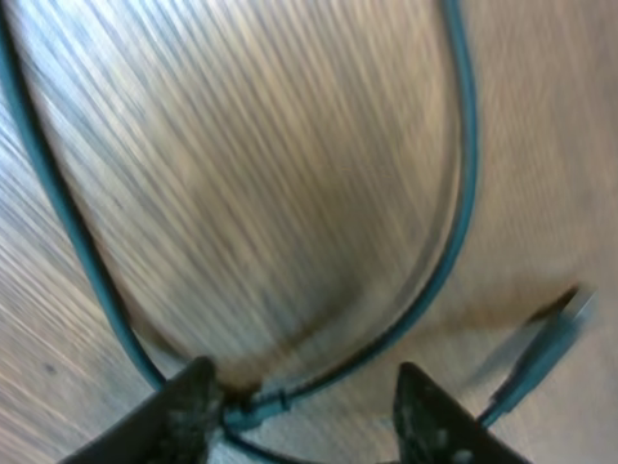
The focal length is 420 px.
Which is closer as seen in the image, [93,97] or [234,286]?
[93,97]

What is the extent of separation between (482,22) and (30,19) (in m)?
0.100

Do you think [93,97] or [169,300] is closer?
[93,97]

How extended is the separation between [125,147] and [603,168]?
0.134 metres

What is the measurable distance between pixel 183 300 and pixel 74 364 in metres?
0.036

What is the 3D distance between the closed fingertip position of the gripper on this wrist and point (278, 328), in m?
0.031

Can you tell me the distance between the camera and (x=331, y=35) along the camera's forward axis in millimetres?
95

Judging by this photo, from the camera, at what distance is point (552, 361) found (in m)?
0.150

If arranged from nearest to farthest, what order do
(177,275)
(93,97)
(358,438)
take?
(93,97), (177,275), (358,438)

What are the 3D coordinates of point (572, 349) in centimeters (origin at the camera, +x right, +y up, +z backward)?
(9.9, -4.4, -15.5)

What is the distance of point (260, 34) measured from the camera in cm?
9.2

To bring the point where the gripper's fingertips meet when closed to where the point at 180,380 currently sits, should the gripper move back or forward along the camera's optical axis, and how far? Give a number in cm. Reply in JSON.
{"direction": "back", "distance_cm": 1.7}

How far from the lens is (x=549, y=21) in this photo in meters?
0.104

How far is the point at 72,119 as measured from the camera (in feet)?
0.299

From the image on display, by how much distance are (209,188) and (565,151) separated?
0.332 ft

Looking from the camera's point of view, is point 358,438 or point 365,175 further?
point 358,438

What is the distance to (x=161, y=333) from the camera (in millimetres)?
117

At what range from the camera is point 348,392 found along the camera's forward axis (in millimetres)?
140

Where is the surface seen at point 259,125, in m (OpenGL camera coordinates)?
(-0.012, 0.025, -0.100)

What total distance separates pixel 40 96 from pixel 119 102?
16 mm

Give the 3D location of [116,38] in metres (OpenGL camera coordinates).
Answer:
(-0.040, 0.040, -0.087)

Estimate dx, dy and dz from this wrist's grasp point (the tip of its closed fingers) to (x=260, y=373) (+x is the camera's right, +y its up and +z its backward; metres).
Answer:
(-0.015, -0.010, -0.034)

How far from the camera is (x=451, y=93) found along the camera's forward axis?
106mm

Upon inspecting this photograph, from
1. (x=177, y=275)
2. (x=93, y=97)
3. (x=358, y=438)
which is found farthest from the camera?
(x=358, y=438)

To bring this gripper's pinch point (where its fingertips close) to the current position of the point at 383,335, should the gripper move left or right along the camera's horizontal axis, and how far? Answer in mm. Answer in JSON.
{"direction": "right", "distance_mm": 24}

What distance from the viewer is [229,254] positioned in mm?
112

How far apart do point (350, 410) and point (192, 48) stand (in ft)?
0.399
